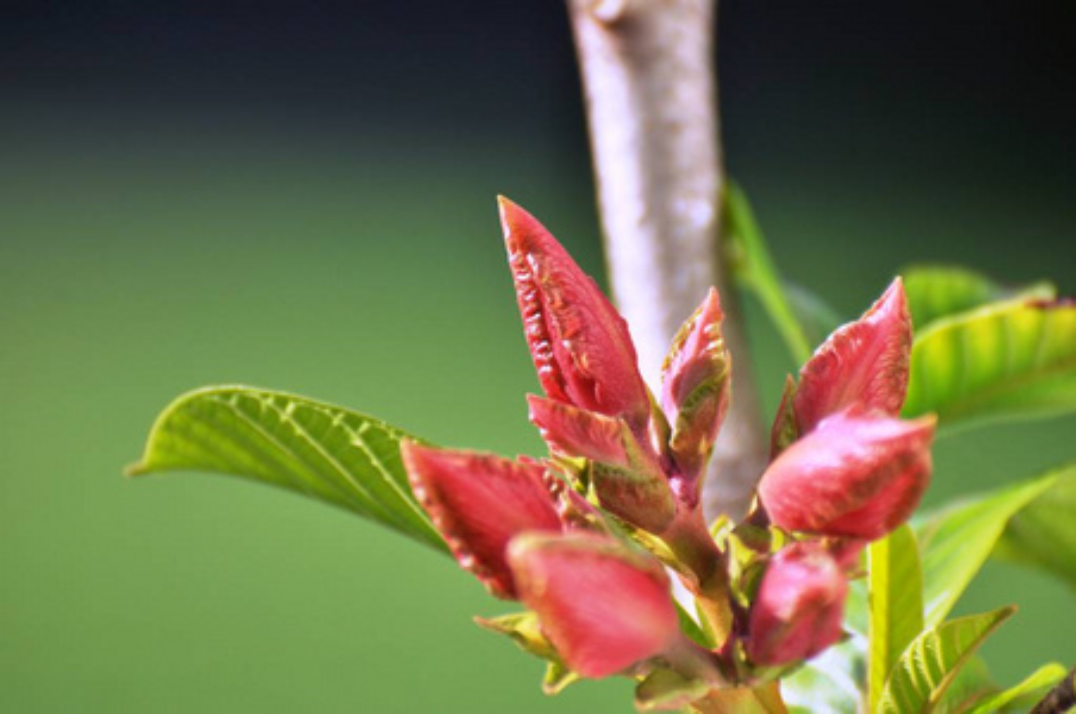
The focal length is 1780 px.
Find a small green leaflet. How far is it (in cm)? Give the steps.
Location: (291, 451)
Edges: (160, 415), (443, 543)
Span in pixels = sqrt((443 - 160)**2 + (543 - 415)**2) = 311 px
True span ~ 4.4 cm
Distance from the camera = focal length * true span / span in pixels = 1780 * 4.4 / 311 = 25.2 cm
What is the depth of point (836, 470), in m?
0.186
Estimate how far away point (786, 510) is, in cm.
19.2
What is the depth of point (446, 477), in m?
0.182
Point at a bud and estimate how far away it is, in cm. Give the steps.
Location: (572, 327)
Edges: (501, 198), (636, 431)
Span in pixels = sqrt((636 - 501)**2 + (431 - 198)**2) = 269 px
True span ~ 3.1 cm
Distance from the camera = focal length * true span / span in pixels = 1780 * 3.1 / 269 = 20.5 cm
